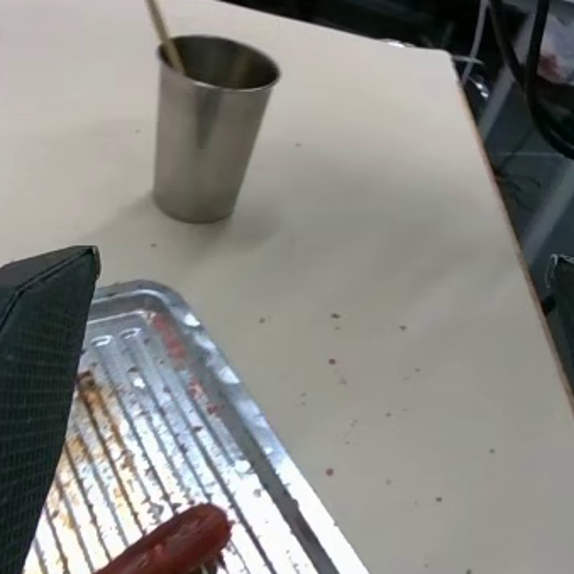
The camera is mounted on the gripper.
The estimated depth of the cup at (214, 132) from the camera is 34 cm.
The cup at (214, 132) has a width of 5 cm.
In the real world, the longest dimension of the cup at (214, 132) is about 10 cm.
